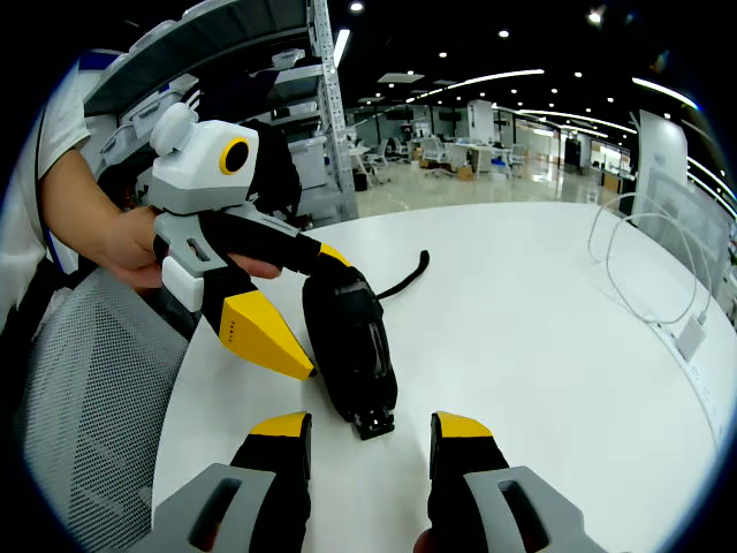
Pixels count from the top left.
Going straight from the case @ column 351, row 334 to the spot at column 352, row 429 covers 2.9 inches.
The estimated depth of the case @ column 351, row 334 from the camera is 5.4 inches.
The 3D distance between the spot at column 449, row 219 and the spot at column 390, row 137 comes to 213.2 inches.
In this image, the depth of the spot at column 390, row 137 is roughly 184.2 inches.
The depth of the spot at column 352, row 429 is 6.0 inches.
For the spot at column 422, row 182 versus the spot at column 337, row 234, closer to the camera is the spot at column 337, row 234.
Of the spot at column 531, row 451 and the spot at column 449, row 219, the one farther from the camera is the spot at column 449, row 219.
